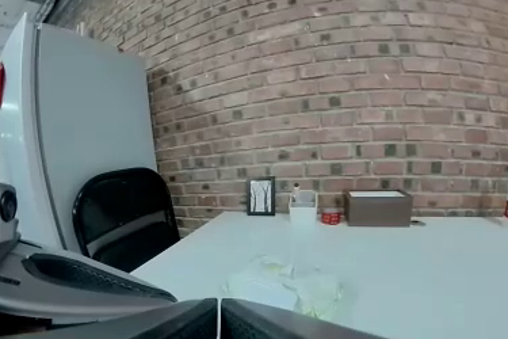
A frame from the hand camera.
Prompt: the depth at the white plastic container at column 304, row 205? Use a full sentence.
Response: Seen from the camera, the white plastic container at column 304, row 205 lies at a depth of 0.685 m.

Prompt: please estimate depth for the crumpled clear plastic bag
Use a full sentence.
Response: The photo places the crumpled clear plastic bag at a depth of 0.280 m.

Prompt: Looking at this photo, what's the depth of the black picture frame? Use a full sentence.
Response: The camera depth at the black picture frame is 0.783 m.

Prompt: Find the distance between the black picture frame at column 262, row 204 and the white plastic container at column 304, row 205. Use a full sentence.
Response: The distance of the black picture frame at column 262, row 204 from the white plastic container at column 304, row 205 is about 0.164 m.

